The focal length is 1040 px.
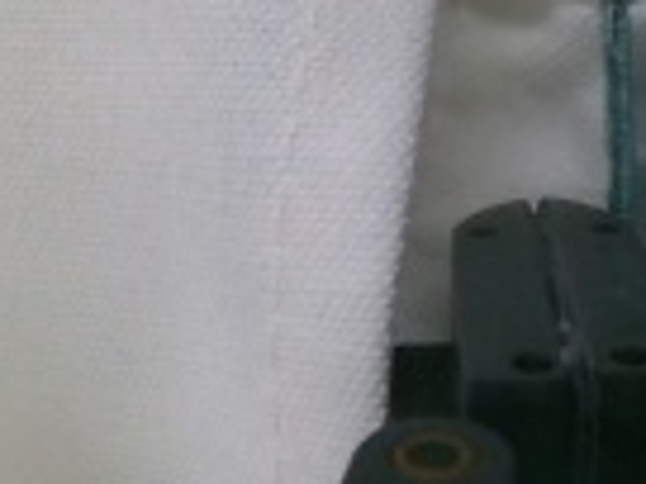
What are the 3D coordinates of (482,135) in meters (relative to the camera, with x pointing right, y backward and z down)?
(0.017, -0.107, -0.011)

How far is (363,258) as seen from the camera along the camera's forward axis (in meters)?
0.08

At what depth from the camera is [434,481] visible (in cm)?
6.8

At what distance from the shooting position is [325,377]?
0.08m

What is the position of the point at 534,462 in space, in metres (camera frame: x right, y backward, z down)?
(0.016, -0.077, 0.017)

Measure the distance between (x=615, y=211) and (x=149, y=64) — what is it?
0.05m

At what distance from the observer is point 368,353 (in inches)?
3.23

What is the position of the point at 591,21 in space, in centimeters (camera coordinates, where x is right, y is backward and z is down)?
(2.6, -9.8, -2.1)

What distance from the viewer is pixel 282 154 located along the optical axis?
96 mm

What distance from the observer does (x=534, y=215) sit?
0.10 m

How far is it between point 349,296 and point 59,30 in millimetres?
42

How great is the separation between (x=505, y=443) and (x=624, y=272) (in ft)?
0.08

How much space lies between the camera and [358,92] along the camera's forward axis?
8.7 centimetres

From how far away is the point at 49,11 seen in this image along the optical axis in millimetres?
103

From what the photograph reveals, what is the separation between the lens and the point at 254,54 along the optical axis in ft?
0.33
